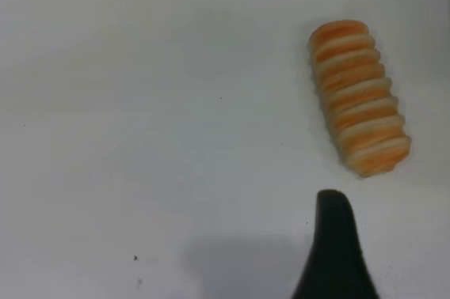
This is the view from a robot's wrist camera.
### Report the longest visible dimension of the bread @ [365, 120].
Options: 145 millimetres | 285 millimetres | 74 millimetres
145 millimetres

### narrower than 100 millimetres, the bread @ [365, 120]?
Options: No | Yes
Yes

